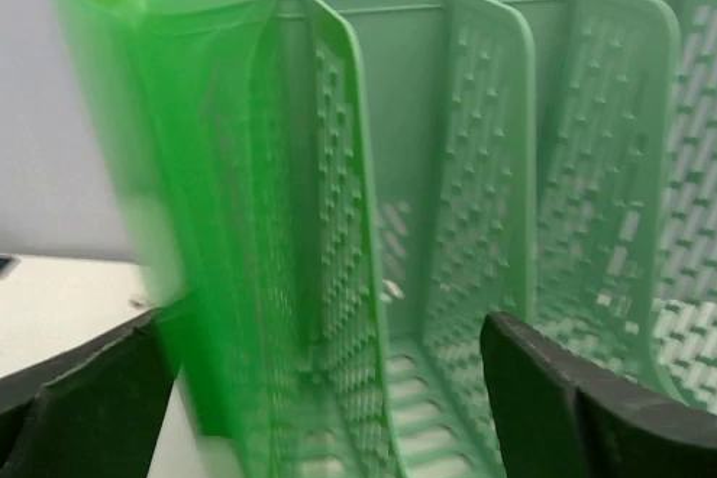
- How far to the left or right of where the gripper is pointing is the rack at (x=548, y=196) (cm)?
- right by 14.1 cm
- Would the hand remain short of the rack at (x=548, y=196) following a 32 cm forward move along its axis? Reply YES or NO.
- NO
